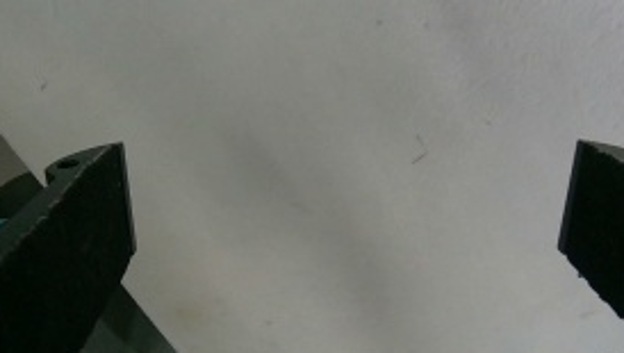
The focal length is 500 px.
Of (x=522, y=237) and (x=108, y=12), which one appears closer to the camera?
(x=108, y=12)

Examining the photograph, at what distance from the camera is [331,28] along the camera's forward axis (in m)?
0.13

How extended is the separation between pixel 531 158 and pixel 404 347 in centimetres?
7.0

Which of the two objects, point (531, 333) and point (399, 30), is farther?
point (531, 333)

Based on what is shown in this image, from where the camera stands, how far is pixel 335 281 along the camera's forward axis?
0.15 meters

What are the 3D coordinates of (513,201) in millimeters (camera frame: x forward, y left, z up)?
(149, -59, -7)

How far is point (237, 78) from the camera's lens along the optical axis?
0.423 feet

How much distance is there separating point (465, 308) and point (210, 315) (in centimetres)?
7.8

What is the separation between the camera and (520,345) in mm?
165

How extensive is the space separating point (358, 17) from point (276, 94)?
0.097ft

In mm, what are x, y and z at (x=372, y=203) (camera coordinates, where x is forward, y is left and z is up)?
(144, -17, -8)

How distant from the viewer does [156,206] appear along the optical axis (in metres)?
0.14

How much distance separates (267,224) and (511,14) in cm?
8.8

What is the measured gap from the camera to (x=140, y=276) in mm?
143

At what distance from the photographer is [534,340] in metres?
0.17

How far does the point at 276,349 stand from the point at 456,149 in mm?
81

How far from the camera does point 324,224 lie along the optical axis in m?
0.14

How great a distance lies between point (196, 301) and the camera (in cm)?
14.8

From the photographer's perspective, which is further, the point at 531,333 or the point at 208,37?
the point at 531,333

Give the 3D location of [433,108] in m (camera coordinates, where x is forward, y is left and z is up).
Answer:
(0.137, -0.033, 0.019)

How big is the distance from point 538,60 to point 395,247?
6.6 centimetres
